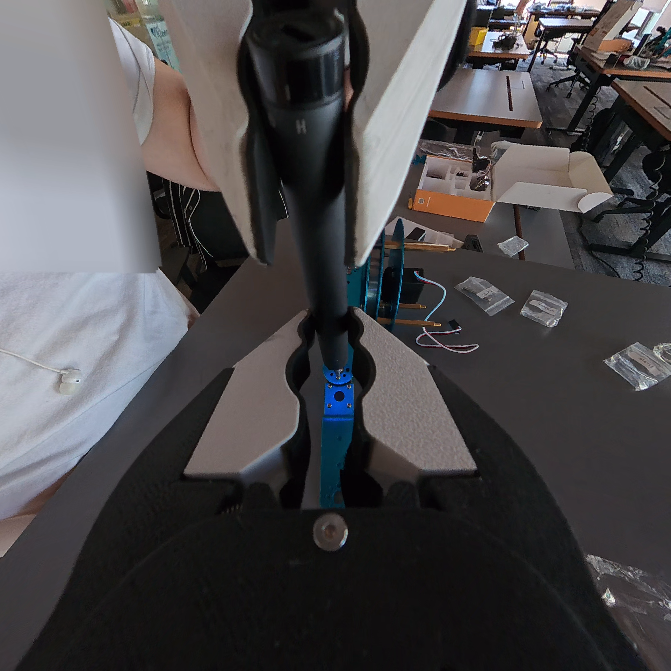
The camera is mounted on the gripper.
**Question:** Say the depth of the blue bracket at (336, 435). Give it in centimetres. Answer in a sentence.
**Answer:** The estimated depth of the blue bracket at (336, 435) from the camera is 19.9 cm.

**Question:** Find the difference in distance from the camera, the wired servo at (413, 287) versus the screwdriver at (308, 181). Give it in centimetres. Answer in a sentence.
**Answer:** Along the viewing axis, the wired servo at (413, 287) lies beyond the screwdriver at (308, 181) by 22.4 cm.

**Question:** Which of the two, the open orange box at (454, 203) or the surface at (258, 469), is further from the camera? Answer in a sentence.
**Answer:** When the open orange box at (454, 203) and the surface at (258, 469) are compared by camera distance, the farther is the open orange box at (454, 203).

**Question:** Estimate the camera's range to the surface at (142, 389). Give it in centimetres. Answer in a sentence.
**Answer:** The distance from the camera to the surface at (142, 389) is 28.7 cm.

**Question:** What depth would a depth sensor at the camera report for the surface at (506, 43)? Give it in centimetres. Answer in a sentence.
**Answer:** The surface at (506, 43) appears at a camera distance of 271.1 cm.

